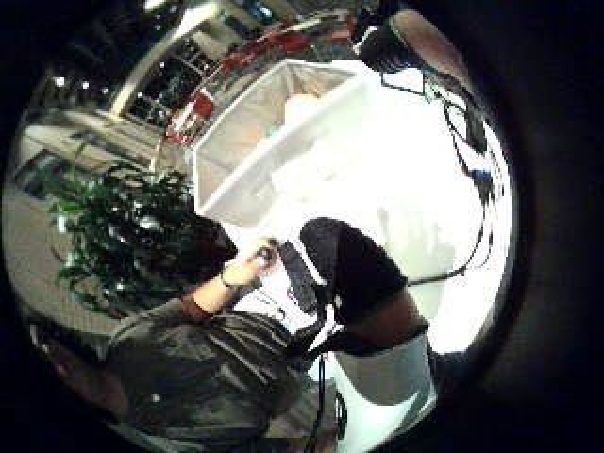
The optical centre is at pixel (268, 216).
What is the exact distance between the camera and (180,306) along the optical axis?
0.36 meters

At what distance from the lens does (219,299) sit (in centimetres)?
37.9

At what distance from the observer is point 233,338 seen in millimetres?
285

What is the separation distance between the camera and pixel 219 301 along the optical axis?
0.38 meters

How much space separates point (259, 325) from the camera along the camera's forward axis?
354 millimetres
